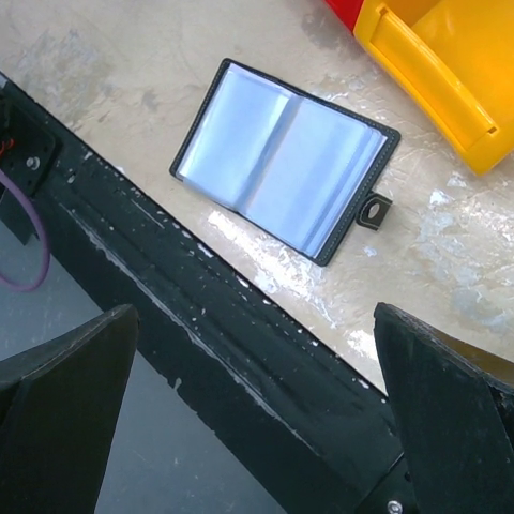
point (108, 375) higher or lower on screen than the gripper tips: lower
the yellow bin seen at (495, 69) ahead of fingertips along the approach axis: 16.5 cm
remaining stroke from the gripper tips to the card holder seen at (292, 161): 16.5 cm
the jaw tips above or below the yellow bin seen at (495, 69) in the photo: below
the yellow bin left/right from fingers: 14.2 cm to the right
